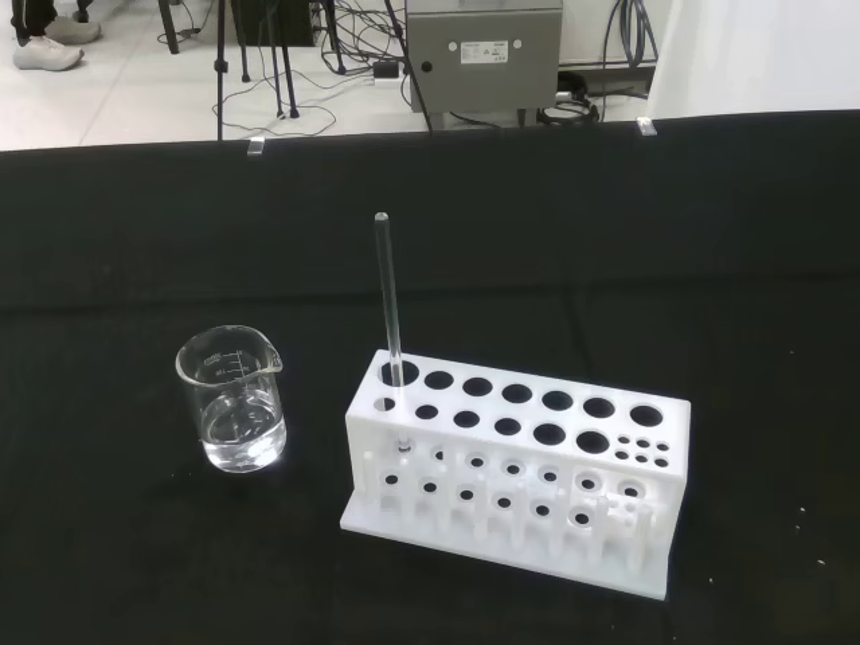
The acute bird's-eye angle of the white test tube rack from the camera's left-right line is 15°.
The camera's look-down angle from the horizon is 40°.
